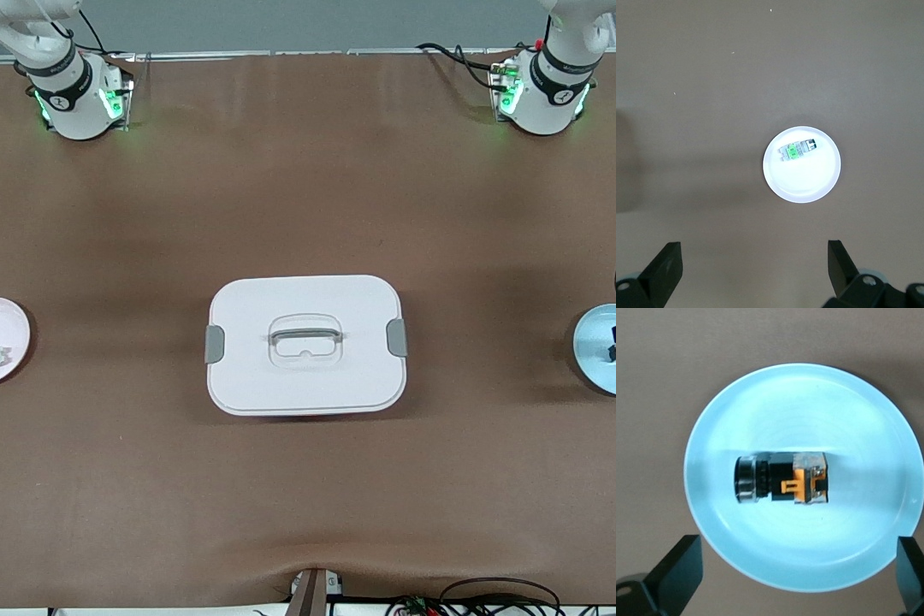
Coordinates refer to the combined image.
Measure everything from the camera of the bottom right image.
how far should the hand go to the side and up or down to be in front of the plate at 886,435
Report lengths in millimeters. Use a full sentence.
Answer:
To point right at the plate at 886,435, I need to shift 60 millimeters to the right and 50 millimeters up.
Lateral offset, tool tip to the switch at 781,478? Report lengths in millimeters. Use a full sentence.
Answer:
Measured sideways from the fingers, the position of the switch at 781,478 is 17 millimeters to the left.
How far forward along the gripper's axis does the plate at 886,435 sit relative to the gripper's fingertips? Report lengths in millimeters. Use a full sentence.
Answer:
The gripper's remaining advance to be level with the plate at 886,435 is 90 millimeters.
